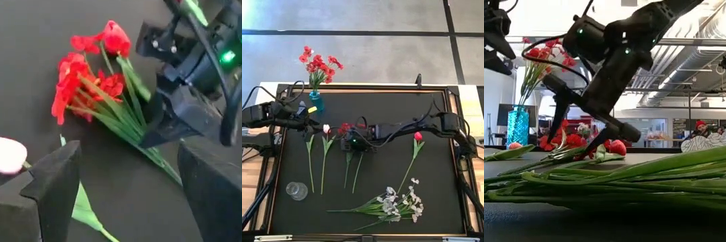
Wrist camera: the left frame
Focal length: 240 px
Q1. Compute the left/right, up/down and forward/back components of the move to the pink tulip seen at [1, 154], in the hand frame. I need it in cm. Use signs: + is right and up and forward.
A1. [-11.6, -6.0, 10.3]

